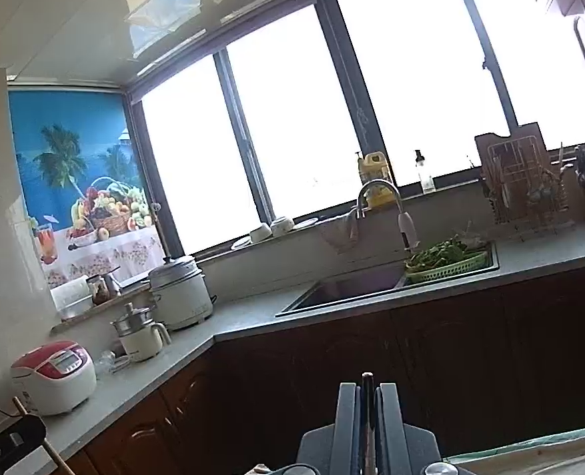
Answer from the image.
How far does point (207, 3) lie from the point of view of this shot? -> 6.1 ft.
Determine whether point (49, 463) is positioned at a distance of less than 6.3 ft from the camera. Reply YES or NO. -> YES.
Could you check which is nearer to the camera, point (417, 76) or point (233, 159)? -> Point (417, 76).
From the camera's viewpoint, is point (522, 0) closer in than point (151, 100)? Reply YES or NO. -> YES.
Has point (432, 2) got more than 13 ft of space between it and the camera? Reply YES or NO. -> NO.
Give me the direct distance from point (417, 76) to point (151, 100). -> About 5.3 ft, straight-line.
